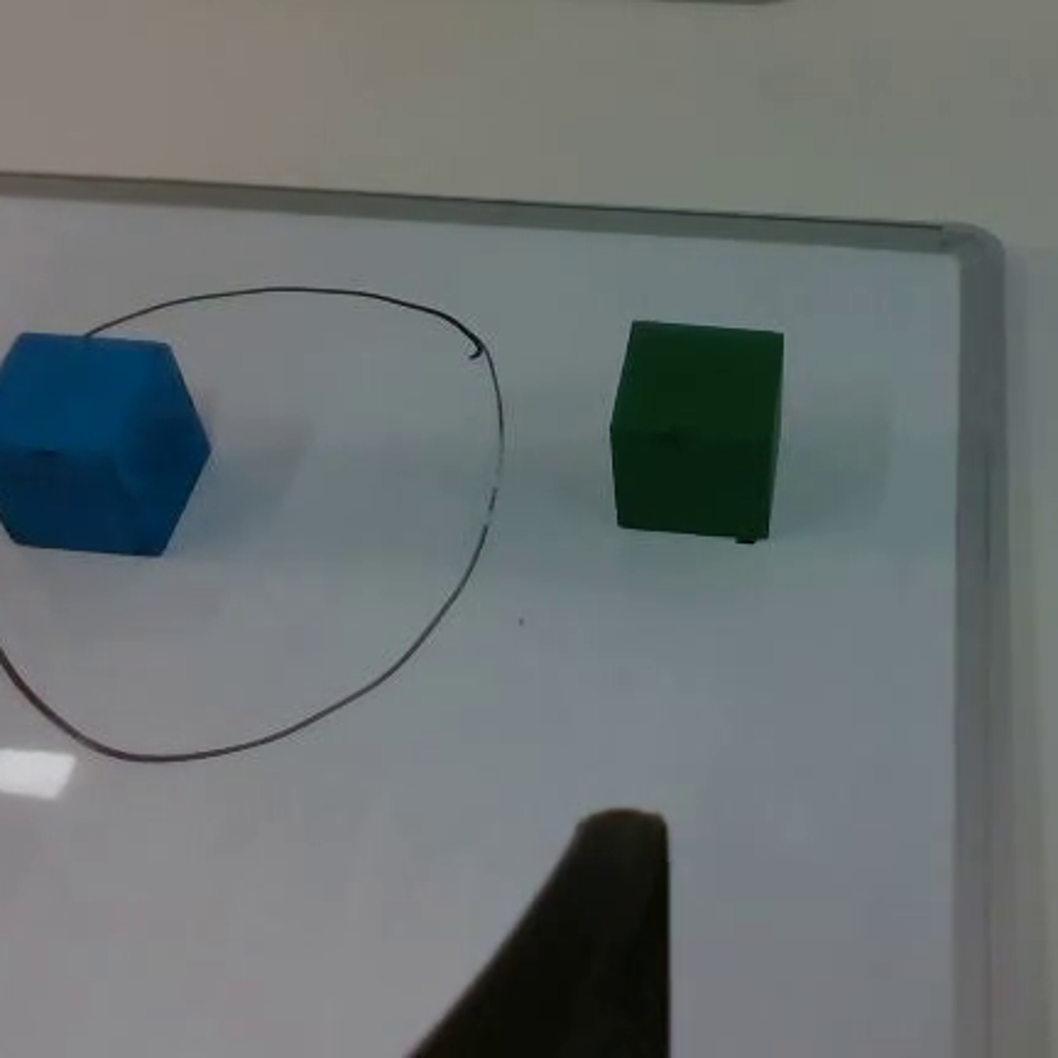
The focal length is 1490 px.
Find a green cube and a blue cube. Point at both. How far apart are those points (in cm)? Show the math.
Green cube: at (699, 397), depth ≈ 45.7 cm
Blue cube: at (84, 446), depth ≈ 44.4 cm
Offset across the image ≈ 18.2 cm
Depth offset = 45.7 - 44.4 = 1.3 cm
Distance = √(offset across the image² + depth offset²) = √(18.2² + 1.3²) = 18.2 cm
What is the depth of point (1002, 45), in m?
0.686
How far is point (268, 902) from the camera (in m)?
0.403
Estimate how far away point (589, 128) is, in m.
0.646
